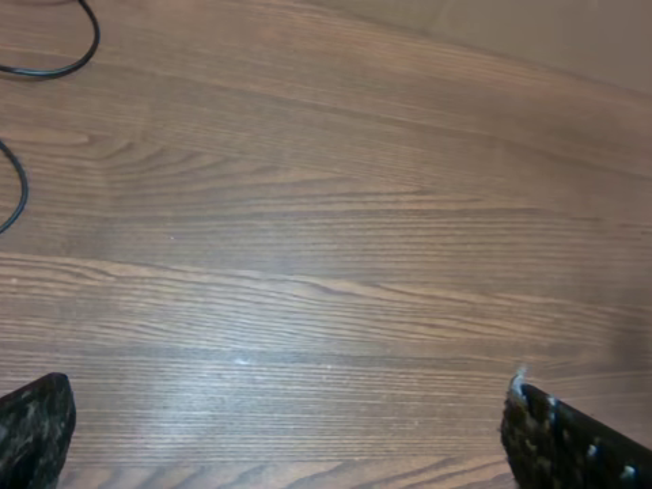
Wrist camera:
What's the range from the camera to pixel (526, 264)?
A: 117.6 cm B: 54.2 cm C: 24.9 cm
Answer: B
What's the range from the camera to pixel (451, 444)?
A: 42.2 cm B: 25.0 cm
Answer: A
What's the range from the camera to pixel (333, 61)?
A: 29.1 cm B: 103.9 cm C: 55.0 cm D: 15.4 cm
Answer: C
